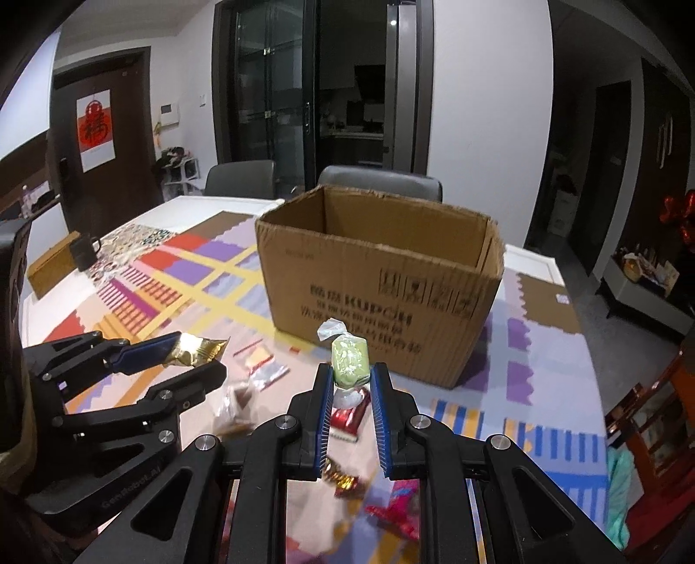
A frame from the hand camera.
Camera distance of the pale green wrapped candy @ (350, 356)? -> 0.125m.
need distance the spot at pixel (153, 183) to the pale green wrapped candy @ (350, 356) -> 2.469m.
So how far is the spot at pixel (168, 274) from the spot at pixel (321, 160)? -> 1.475m.
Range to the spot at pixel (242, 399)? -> 0.254m.
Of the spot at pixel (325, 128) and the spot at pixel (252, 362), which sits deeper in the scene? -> The spot at pixel (325, 128).
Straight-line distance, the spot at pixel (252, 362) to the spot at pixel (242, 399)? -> 0.046m.
